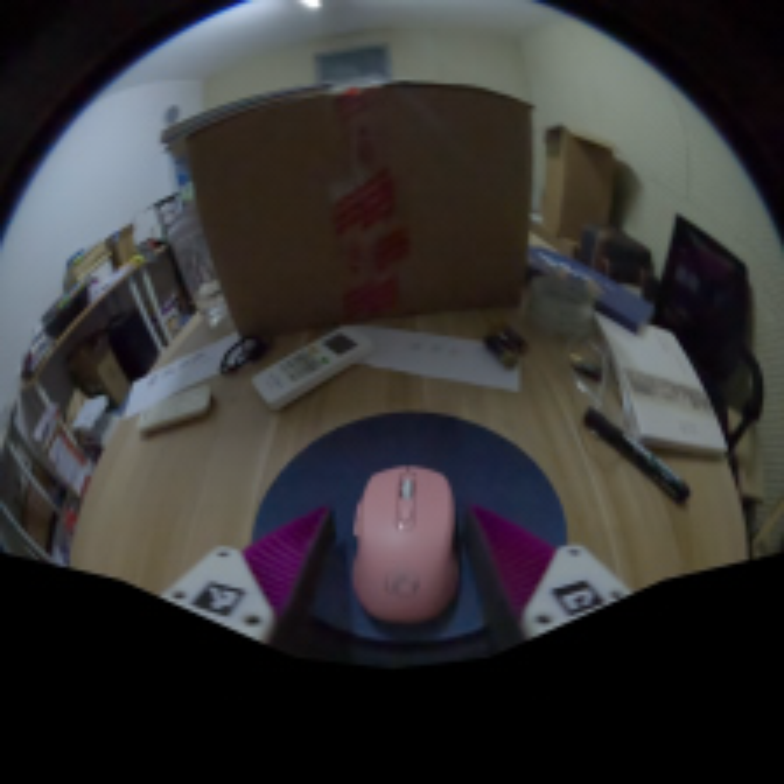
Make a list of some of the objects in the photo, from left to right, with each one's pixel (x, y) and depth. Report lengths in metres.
1. white remote control: [190, 404], 0.296 m
2. clear plastic container: [194, 260], 0.383 m
3. white paper sheet: [201, 365], 0.371 m
4. white remote control: [302, 372], 0.311 m
5. cardboard box: [316, 208], 0.287 m
6. pink computer mouse: [407, 551], 0.147 m
7. white paper sheet: [456, 358], 0.332 m
8. dark blue round mat: [481, 467], 0.227 m
9. clear plastic container: [561, 306], 0.327 m
10. cardboard box: [579, 169], 1.193 m

